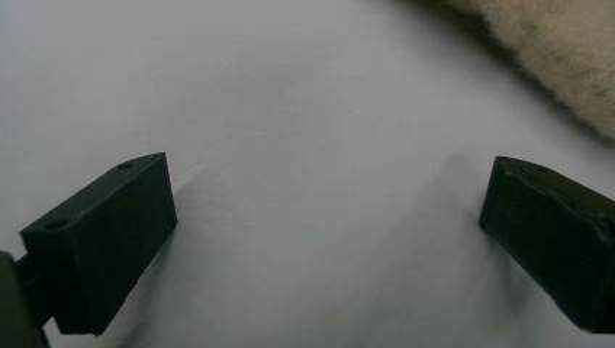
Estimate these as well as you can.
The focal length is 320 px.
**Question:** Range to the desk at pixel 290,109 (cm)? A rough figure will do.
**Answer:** 11

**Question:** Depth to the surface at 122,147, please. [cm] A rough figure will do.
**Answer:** 10

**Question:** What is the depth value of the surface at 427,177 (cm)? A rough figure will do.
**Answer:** 10

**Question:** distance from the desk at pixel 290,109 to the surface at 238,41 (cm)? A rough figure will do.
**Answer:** 4

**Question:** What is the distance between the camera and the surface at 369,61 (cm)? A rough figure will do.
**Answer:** 12

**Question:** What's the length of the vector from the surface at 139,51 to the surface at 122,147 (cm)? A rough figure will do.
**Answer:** 4

